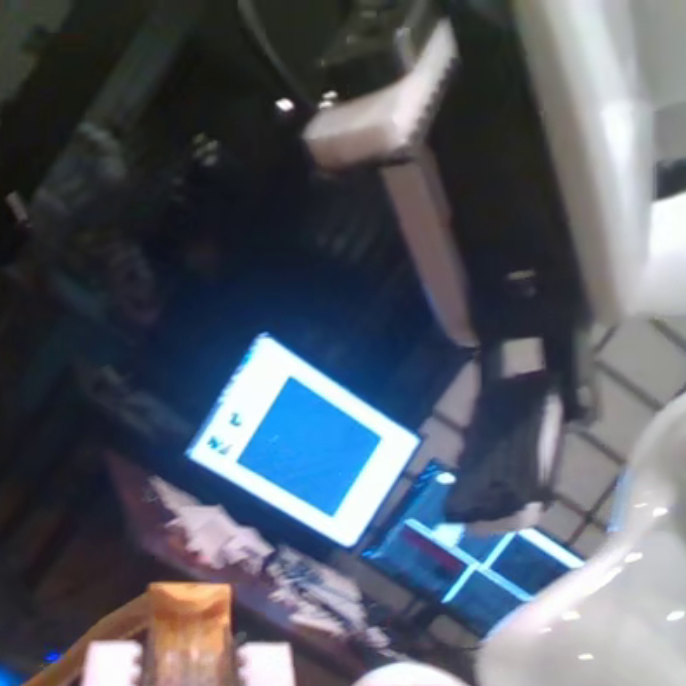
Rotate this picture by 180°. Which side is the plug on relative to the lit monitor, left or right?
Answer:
right
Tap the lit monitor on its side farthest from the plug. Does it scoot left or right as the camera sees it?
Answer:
left
